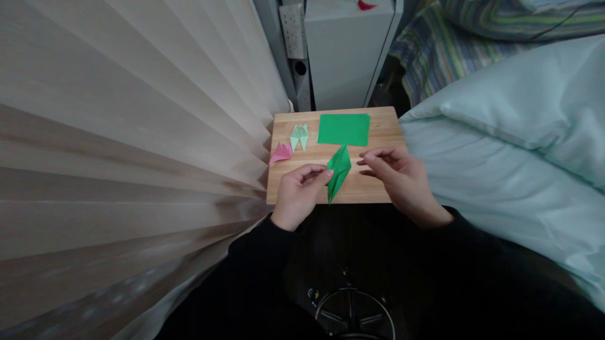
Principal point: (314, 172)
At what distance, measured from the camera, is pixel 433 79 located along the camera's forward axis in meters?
0.520

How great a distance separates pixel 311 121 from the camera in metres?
0.505

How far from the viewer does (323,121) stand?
19.36 inches

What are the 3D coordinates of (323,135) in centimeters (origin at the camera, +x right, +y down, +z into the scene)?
(2.9, -15.2, 46.8)

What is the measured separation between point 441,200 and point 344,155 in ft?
1.024

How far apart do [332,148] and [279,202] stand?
0.301 m

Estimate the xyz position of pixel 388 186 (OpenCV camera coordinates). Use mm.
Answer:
(98, 26, 199)

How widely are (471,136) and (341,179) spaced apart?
35.3 centimetres

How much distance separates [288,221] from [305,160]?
0.280m

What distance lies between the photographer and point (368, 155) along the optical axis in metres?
0.213

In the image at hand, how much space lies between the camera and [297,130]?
1.542 ft

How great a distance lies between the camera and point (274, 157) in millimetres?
443

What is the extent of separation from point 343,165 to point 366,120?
13.15 inches

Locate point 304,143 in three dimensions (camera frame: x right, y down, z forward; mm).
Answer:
(-30, -118, 463)

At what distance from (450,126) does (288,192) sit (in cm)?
45.1

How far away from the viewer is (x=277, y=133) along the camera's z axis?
492mm

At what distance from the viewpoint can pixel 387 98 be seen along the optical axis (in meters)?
1.099

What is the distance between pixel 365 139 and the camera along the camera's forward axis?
44.8 centimetres
